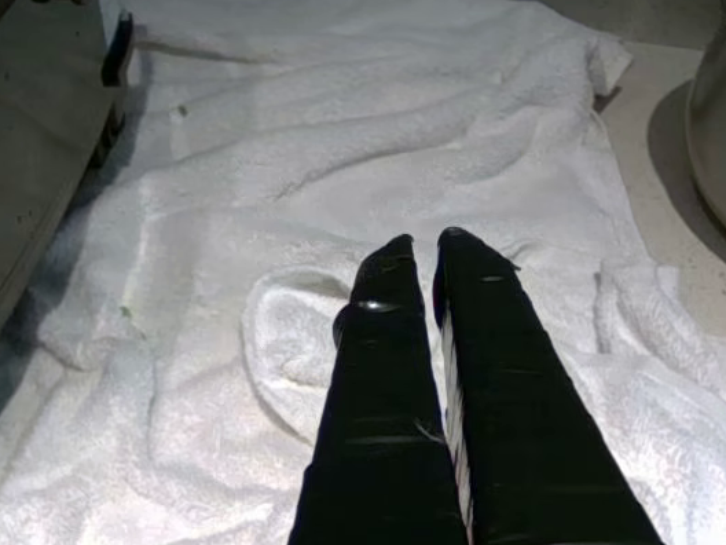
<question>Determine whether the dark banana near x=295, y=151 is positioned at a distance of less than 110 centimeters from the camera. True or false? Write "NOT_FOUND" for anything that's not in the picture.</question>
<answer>NOT_FOUND</answer>
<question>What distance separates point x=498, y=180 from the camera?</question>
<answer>46.3 centimeters</answer>
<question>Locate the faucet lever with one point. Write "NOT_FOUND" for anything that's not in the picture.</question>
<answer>NOT_FOUND</answer>
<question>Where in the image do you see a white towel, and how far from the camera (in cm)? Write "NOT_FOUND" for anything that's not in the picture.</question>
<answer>x=340, y=158, 46.3 centimeters</answer>
